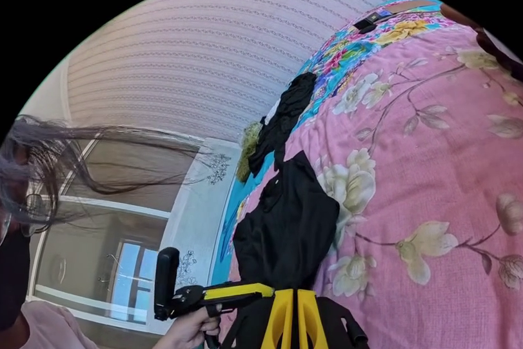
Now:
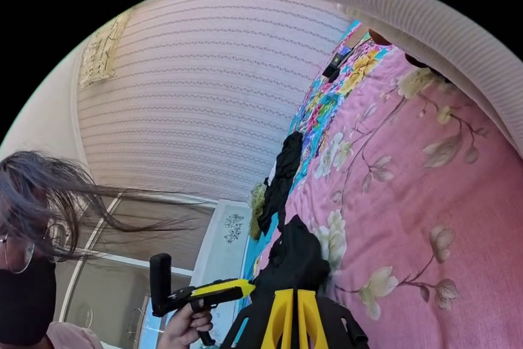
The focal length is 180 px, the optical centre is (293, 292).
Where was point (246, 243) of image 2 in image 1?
[231, 185]
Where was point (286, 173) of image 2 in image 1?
[290, 111]
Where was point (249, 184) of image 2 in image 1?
[242, 123]
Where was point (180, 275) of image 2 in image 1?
[155, 217]
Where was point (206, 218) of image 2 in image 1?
[188, 158]
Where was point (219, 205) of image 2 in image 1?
[205, 143]
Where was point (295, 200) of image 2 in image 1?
[301, 137]
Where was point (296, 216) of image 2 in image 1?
[300, 153]
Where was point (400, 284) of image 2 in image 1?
[460, 246]
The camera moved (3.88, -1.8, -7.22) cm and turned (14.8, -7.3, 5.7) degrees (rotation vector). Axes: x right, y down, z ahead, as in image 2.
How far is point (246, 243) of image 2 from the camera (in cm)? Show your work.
Match in image 1: (231, 185)
Lens distortion: too large to triangulate
Estimated depth ≈ 195.2 cm
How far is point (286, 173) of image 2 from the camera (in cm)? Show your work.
Match in image 1: (290, 111)
Lens distortion: too large to triangulate
Estimated depth ≈ 83.1 cm
